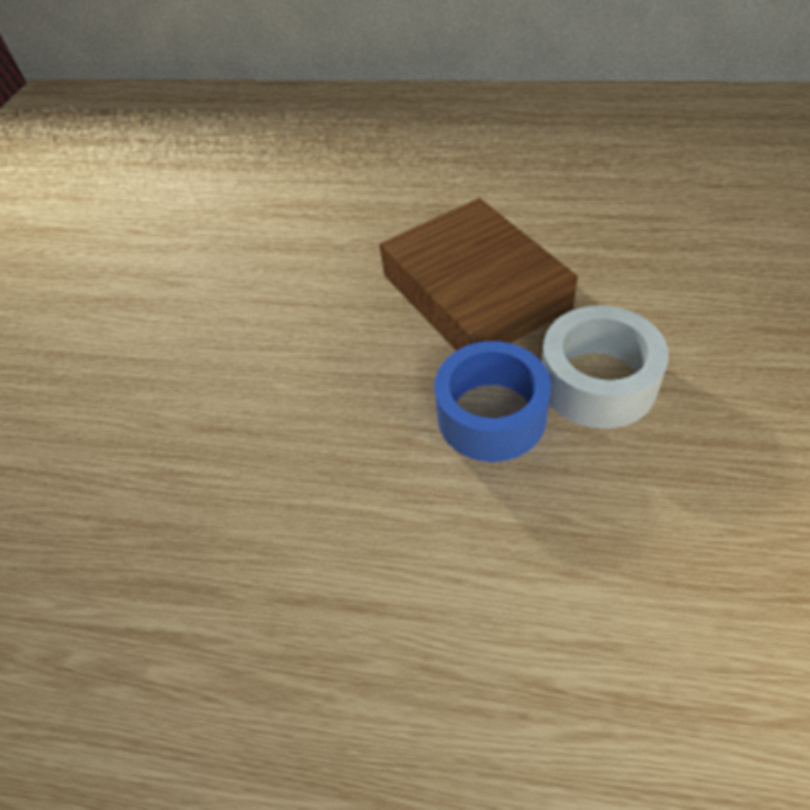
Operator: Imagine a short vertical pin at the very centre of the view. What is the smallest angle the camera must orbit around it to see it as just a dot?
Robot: 38°
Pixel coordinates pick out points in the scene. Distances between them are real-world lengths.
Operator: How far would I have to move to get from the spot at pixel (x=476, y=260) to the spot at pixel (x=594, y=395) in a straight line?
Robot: 21 centimetres
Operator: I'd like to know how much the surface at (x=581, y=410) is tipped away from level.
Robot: 90°
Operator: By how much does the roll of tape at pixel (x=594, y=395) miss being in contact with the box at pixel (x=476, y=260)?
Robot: 4 centimetres
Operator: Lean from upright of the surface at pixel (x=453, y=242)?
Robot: 90°
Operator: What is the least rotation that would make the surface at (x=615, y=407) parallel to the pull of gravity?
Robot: 0°
